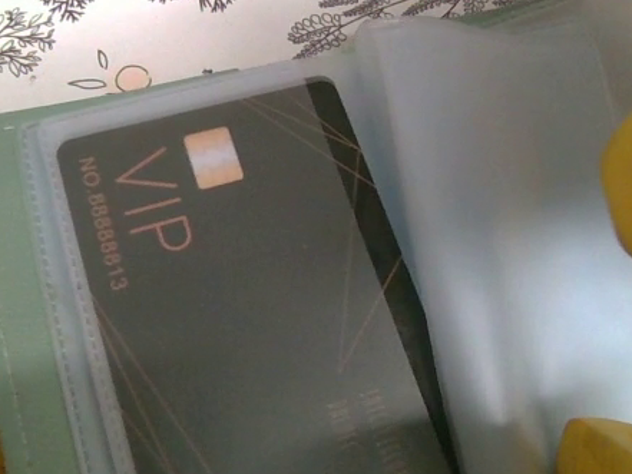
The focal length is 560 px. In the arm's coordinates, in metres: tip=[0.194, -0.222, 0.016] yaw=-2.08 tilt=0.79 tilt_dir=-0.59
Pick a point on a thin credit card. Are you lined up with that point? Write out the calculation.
Thin credit card: pixel (261, 322)
Spot straight below the gripper: (282, 448)
Gap right in the image ≈ -0.005 m
Gap up in the image ≈ 0.020 m
Image right, in the arm's axes = (cos(yaw), sin(yaw)) = (cos(-2.08), sin(-2.08)) = (-0.487, -0.873)
Image up, in the arm's axes = (-sin(yaw), cos(yaw)) = (0.873, -0.487)
Move = gap right × image right + gap up × image up = -0.005 × (-0.487, -0.873) + 0.020 × (0.873, -0.487) = (0.020, -0.005) m
Goal = tip + move = (0.194, -0.222) + (0.020, -0.005) = (0.214, -0.227) m
Distance to move = √(0.020² + (-0.005)²) = 0.021 m
Lined up (within 0.02 m)? 0.021 ≥ 0.02, so no
